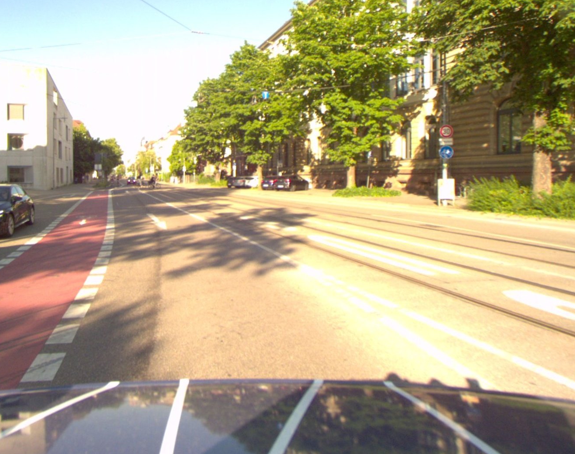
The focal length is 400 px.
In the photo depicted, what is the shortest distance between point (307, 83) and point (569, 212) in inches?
532

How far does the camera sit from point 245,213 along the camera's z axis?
17.1 metres

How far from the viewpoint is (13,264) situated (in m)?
6.83

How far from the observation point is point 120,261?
7.49m

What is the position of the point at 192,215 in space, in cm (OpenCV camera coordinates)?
(-391, -40, 1555)

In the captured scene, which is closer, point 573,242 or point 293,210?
point 573,242

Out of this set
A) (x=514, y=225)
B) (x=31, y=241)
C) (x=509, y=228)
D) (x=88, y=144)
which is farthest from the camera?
(x=88, y=144)

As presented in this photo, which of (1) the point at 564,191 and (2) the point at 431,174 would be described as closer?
(1) the point at 564,191

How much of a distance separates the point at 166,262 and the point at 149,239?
2765 millimetres

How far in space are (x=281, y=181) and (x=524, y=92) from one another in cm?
2160

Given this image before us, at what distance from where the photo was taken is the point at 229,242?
9896 millimetres

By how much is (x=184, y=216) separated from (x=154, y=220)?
5.47 ft

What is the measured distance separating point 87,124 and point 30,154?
3584 centimetres

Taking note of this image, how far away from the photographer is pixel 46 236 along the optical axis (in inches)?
395

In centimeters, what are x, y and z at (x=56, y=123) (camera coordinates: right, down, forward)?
(-2966, -1316, 4459)

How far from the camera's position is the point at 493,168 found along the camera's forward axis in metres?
25.4

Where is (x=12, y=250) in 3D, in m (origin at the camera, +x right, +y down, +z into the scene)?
(-6.38, 0.63, 8.09)

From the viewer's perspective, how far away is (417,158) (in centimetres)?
3075

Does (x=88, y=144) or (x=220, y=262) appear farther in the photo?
(x=88, y=144)

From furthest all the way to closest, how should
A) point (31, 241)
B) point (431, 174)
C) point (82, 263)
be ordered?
point (431, 174)
point (31, 241)
point (82, 263)

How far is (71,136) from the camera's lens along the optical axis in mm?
60066

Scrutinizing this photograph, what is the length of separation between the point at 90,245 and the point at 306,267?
5284 millimetres

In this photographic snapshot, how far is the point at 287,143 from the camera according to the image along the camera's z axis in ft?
163
